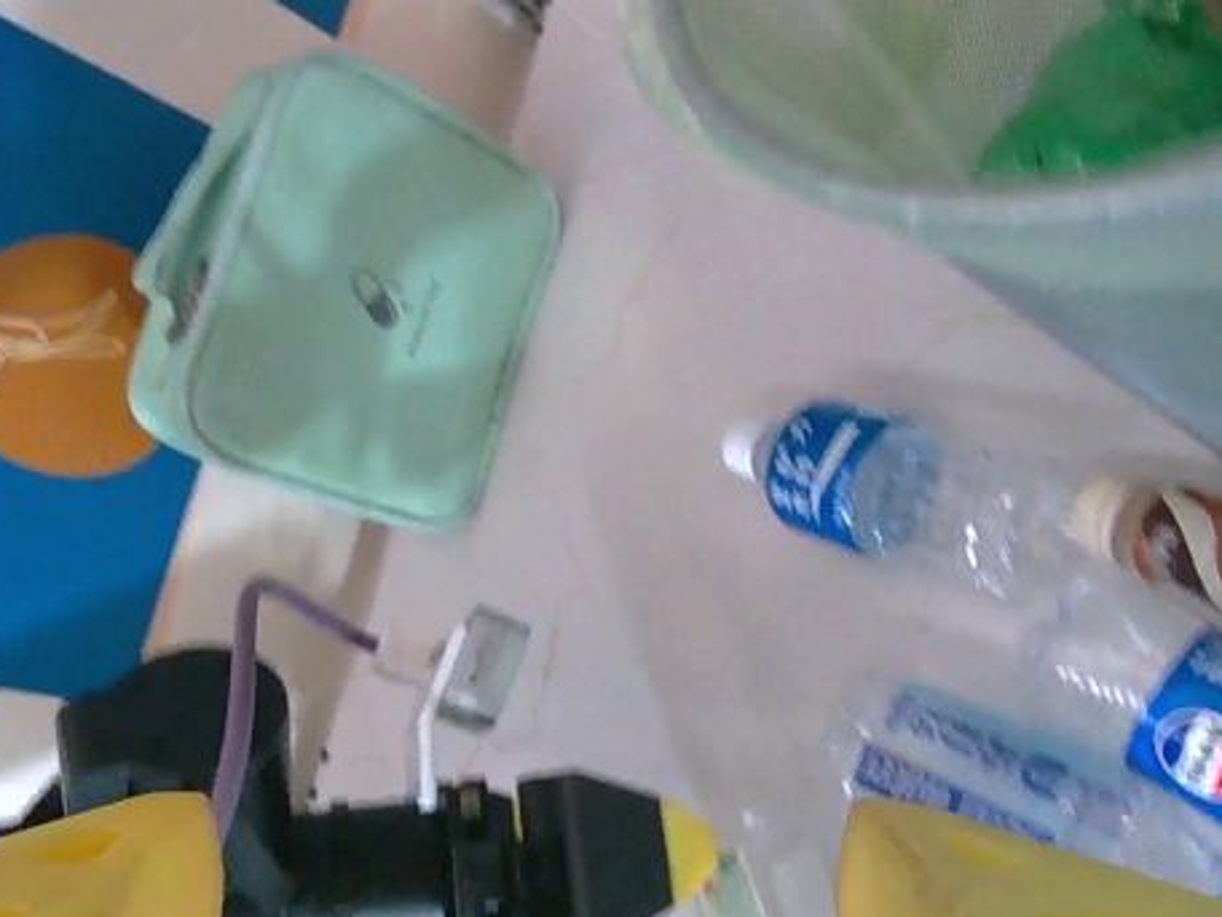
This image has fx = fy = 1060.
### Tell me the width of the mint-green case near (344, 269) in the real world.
Maybe 24.3 cm.

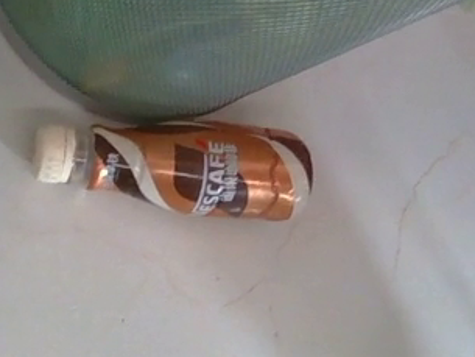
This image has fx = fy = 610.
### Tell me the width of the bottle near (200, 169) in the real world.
Maybe 5.0 cm.

